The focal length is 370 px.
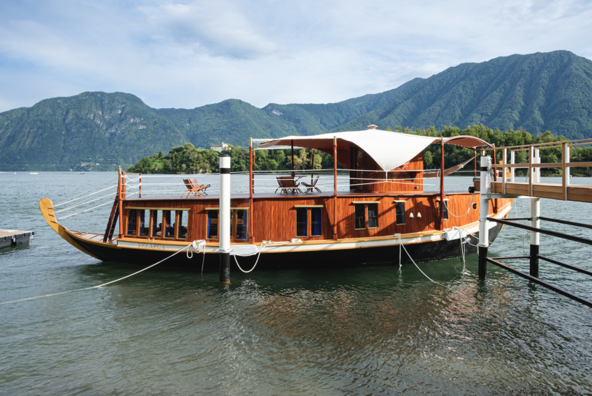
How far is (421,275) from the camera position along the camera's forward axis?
13647 mm

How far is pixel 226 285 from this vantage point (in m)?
13.0

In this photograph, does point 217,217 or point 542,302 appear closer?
point 542,302

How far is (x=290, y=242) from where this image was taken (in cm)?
1348

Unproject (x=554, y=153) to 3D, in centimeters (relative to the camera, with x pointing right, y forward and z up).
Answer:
(4048, 5612, 689)

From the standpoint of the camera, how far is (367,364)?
7.64 meters

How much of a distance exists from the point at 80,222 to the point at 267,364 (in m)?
29.4

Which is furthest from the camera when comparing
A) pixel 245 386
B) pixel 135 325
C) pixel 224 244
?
pixel 224 244

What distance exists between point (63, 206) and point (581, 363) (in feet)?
155

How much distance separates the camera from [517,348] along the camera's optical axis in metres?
8.14

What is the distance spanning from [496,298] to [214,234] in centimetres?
993

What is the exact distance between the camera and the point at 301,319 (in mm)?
10001

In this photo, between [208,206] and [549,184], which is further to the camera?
[208,206]

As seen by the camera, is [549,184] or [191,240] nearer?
[549,184]

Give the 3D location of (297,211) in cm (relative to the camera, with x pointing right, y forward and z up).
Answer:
(6, 1391, -52)

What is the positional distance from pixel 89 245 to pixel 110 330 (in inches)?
278

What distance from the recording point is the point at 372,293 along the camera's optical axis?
11872mm

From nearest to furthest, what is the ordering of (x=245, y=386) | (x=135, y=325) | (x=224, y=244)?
1. (x=245, y=386)
2. (x=135, y=325)
3. (x=224, y=244)

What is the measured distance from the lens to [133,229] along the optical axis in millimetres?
15237

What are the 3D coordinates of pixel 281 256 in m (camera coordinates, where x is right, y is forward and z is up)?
(-0.50, 13.72, -2.15)

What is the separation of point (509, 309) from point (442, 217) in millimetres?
4776

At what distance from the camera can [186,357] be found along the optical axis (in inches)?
320

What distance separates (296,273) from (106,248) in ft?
25.3
